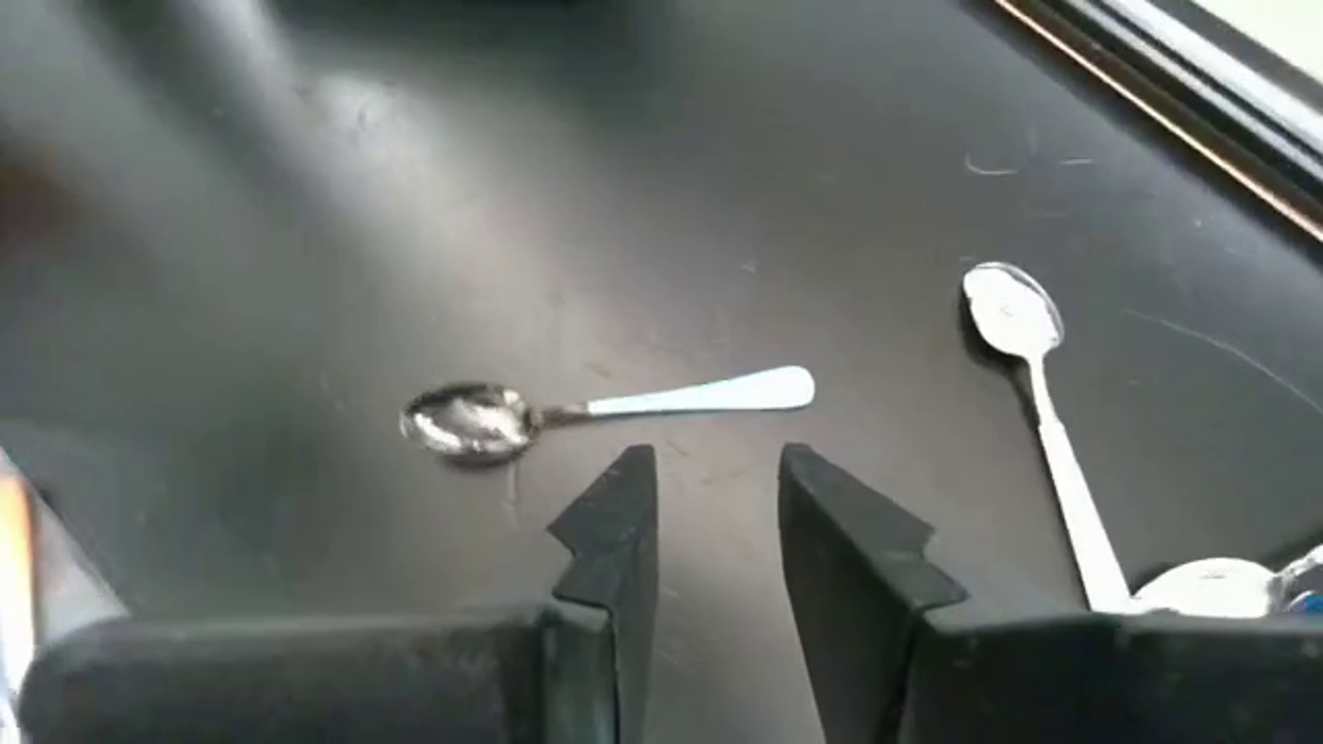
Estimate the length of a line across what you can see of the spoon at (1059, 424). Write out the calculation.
Actual size ≈ 14.9 cm
Edge pixels: (994, 263), (1130, 598)
Size in pixels = √((1130 - 994)² + (598 - 263)²) = 362 px
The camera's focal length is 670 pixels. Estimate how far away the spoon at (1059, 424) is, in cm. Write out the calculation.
Distance from the camera = focal length · actual size / size in pixels = 670 · 14.9 / 362 = 27.6 cm
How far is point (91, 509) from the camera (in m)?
0.283
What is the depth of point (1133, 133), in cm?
33.1
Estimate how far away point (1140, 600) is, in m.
0.257
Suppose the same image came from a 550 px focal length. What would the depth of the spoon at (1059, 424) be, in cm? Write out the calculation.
Distance from the camera = focal length · actual size / size in pixels = 550 · 14.9 / 362 = 22.6 cm
